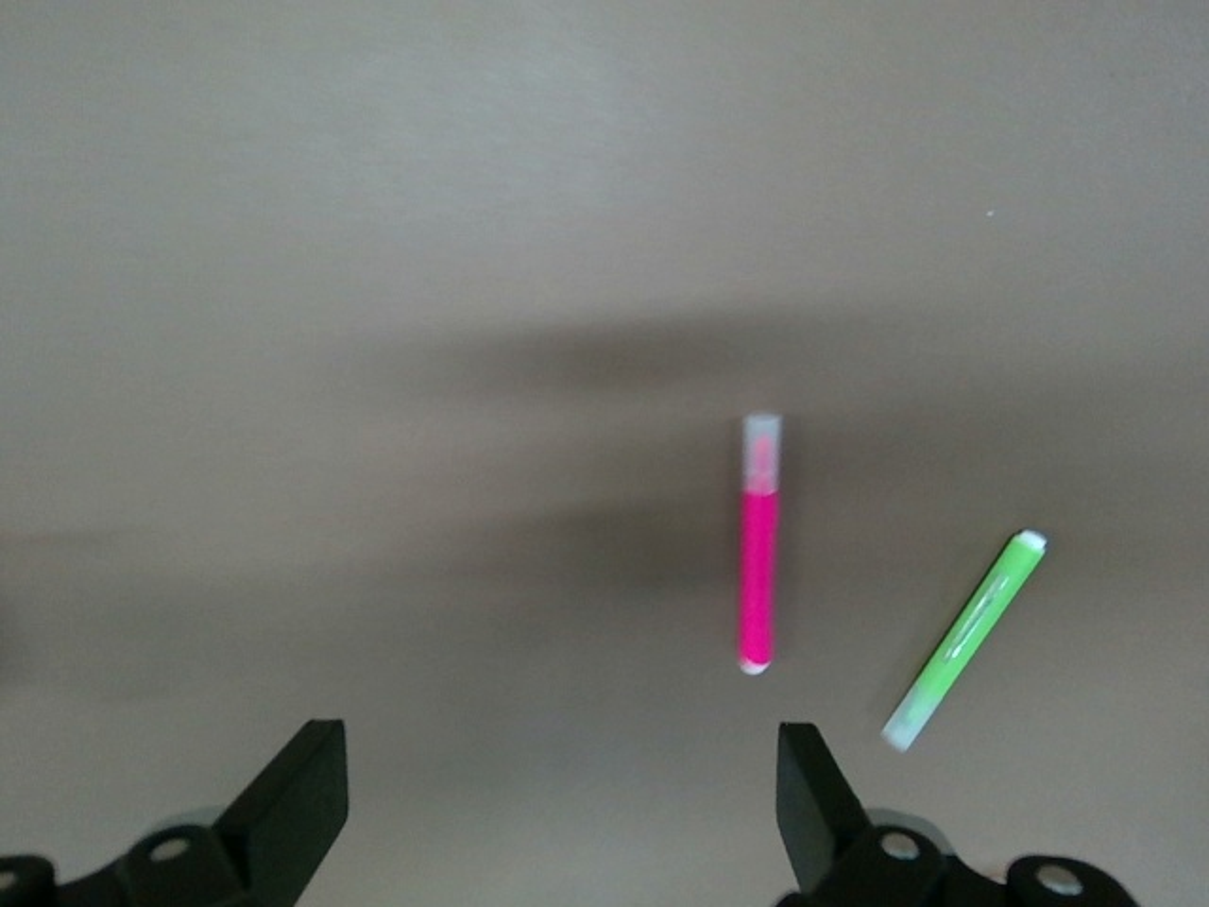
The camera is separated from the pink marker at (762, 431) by 33.1 centimeters.
